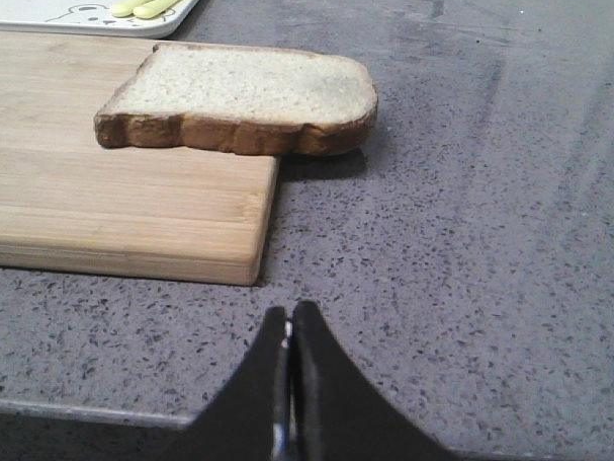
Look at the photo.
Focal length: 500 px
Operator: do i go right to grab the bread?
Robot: no
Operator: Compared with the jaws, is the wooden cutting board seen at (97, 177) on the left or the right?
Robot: left
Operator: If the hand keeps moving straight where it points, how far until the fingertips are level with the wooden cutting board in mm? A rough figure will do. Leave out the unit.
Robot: 117
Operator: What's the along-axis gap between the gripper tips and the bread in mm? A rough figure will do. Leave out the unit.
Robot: 162
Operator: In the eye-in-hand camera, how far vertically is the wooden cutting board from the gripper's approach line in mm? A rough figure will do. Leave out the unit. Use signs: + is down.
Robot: -4
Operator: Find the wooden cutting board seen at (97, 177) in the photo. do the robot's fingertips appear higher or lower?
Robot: lower
